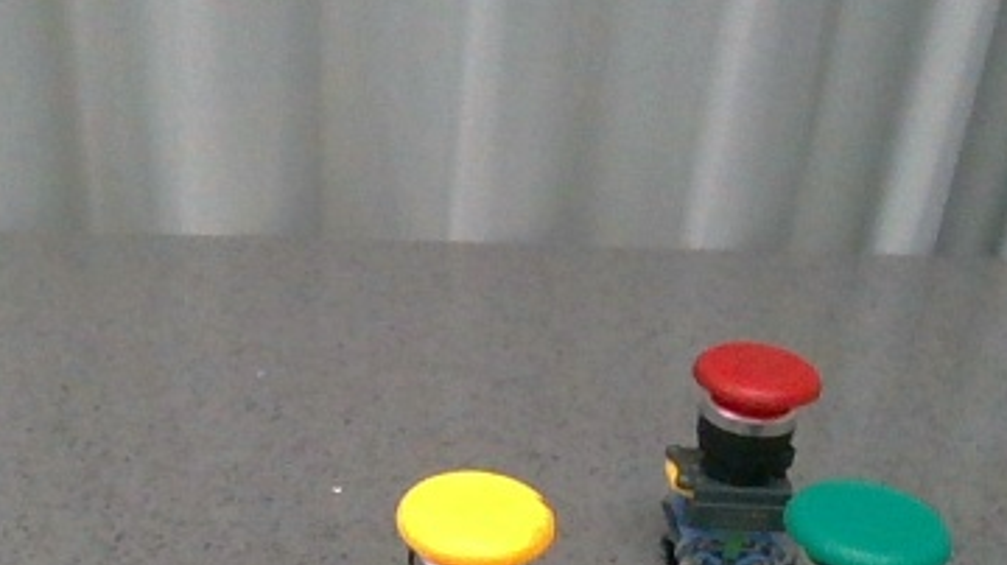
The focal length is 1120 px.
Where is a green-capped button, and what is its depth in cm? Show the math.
Position in the image: (862, 530)
Opposite edges: (790, 531), (946, 531)
Size in the image = 946 − 790 = 156 px
True size ≈ 3.6 cm
Depth = focal length × true size / size in the image = 1120 × 3.6 / 156 = 25.8 cm
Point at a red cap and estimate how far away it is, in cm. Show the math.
Position in the image: (756, 381)
Opposite edges: (697, 380), (820, 380)
Size in the image = 820 − 697 = 123 px
True size ≈ 3.7 cm
Depth = focal length × true size / size in the image = 1120 × 3.7 / 123 = 33.7 cm
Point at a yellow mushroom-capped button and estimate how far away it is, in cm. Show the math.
Position in the image: (471, 521)
Opposite edges: (398, 523), (555, 523)
Size in the image = 555 − 398 = 157 px
True size ≈ 3.8 cm
Depth = focal length × true size / size in the image = 1120 × 3.8 / 157 = 27.1 cm
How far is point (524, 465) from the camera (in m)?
0.447
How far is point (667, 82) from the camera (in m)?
0.646
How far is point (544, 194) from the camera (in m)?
0.671
